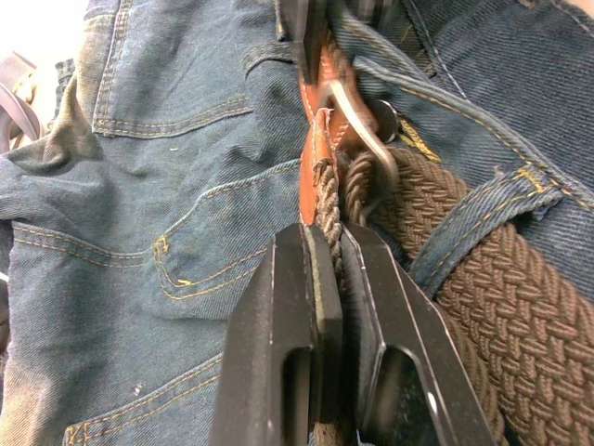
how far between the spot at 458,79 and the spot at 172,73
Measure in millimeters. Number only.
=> 171
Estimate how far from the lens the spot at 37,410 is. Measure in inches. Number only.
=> 6.5
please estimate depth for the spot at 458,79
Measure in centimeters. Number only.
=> 12.5
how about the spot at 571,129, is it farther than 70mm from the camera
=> yep
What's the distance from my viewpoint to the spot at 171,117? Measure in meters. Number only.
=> 0.217
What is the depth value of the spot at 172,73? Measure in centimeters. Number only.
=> 22.5
